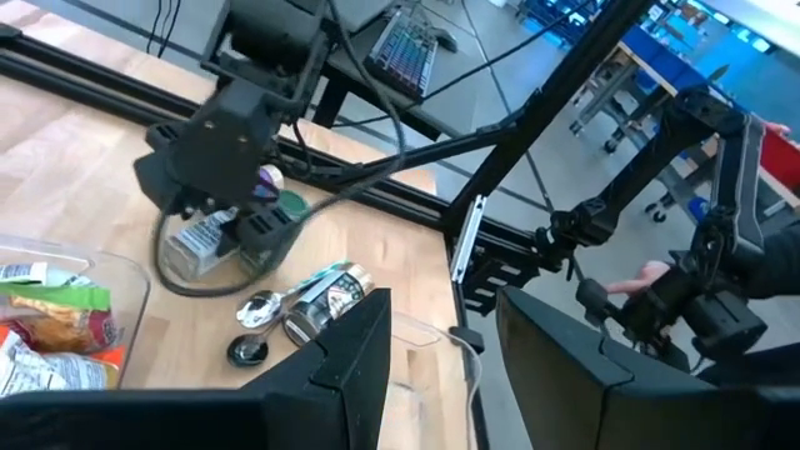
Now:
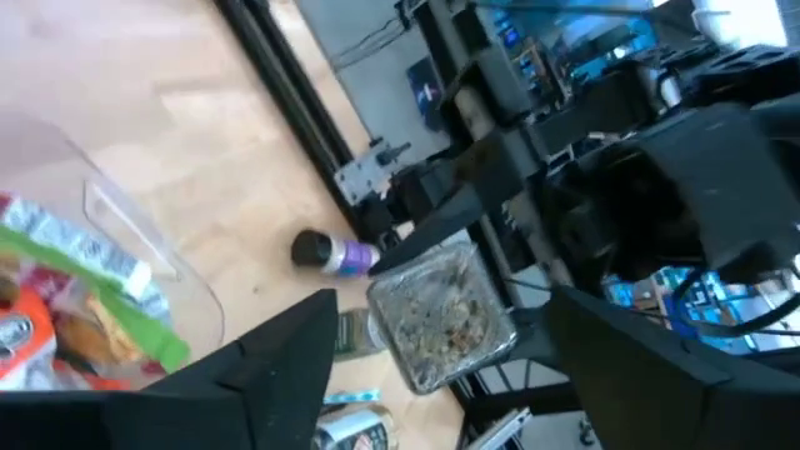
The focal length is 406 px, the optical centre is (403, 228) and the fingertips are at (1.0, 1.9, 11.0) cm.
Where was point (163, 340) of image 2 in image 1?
[89, 296]
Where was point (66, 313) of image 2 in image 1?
[17, 319]
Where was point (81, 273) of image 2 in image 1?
out of view
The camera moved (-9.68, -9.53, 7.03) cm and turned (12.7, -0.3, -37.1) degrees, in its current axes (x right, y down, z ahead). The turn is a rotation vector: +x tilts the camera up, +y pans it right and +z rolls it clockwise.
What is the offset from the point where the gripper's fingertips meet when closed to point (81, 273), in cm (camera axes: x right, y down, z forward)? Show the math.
Match in image 1: out of view, so can't triangulate
Depth by eye ≈ 18.5 cm
Right of the camera = (x - centre x) · depth / focal length = (81 - 403) · 18.5 / 406 = -14.7 cm
Down from the camera = (y - centre y) · depth / focal length = (273 - 228) · 18.5 / 406 = 2.1 cm
Offset = (right, down, depth) - fingertips = (-14.7, 2.1, 18.5) - (1.0, 1.9, 11.0) = (-15.7, 0.2, 7.5) cm
Between the fingers? no
